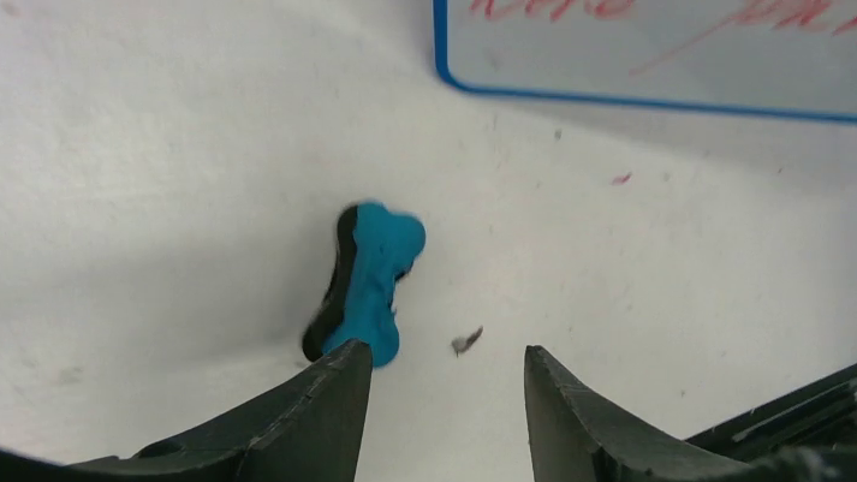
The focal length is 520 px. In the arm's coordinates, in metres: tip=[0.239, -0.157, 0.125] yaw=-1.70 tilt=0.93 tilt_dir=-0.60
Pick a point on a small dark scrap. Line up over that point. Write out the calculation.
Small dark scrap: at (463, 343)
Going straight down, the gripper lands at: (346, 318)
Offset right in the picture ≈ 0.072 m
Offset up in the picture ≈ -0.022 m
Picture right, in the arm's axes = (cos(yaw), sin(yaw)) = (cos(-1.70), sin(-1.70)) = (-0.129, -0.992)
Picture up, in the arm's axes = (-sin(yaw), cos(yaw)) = (0.992, -0.129)
Move = offset right * picture right + offset up * picture up = 0.072 * (-0.129, -0.992) + (-0.022) * (0.992, -0.129) = (-0.031, -0.069) m
Target = tip + move = (0.239, -0.157) + (-0.031, -0.069) = (0.208, -0.226) m
Distance to move = sqrt((-0.031)^2 + (-0.069)^2) = 0.076 m
Lined up before moving (within 0.02 m)? 0.076 >= 0.02, so no
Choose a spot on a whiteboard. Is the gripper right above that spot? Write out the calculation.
Whiteboard: at (849, 60)
Going straight down, the gripper lands at: (346, 318)
Offset right in the picture ≈ 0.186 m
Offset up in the picture ≈ 0.110 m
Picture right, in the arm's axes = (cos(yaw), sin(yaw)) = (cos(-1.70), sin(-1.70)) = (-0.129, -0.992)
Picture up, in the arm's axes = (-sin(yaw), cos(yaw)) = (0.992, -0.129)
Move = offset right * picture right + offset up * picture up = 0.186 * (-0.129, -0.992) + 0.110 * (0.992, -0.129) = (0.085, -0.199) m
Target = tip + move = (0.239, -0.157) + (0.085, -0.199) = (0.324, -0.356) m
Distance to move = sqrt(0.085^2 + (-0.199)^2) = 0.216 m
Lined up (within 0.02 m)? 0.216 >= 0.02, so no
